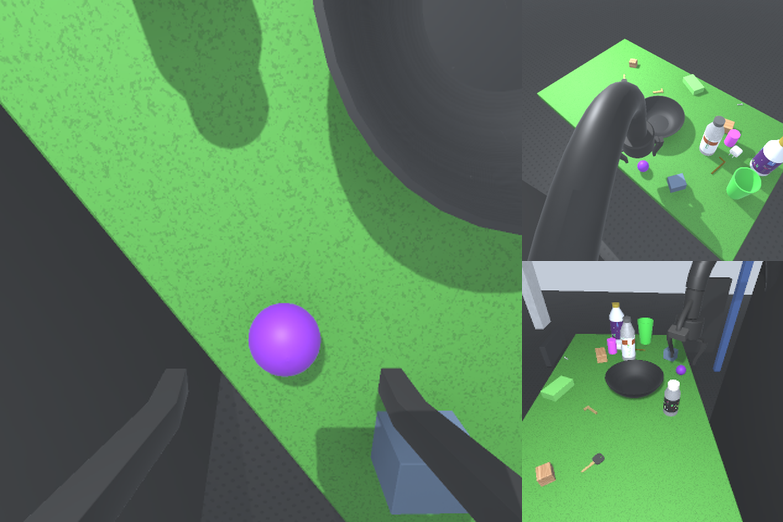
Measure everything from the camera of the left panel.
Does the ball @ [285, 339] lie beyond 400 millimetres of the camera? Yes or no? no
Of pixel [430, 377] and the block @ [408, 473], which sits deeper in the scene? pixel [430, 377]
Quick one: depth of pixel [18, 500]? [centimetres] about 37.3 centimetres
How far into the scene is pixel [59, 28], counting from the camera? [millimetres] about 160 millimetres
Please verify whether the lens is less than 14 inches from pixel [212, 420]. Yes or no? no
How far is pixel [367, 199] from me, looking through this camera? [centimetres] about 18.4 centimetres
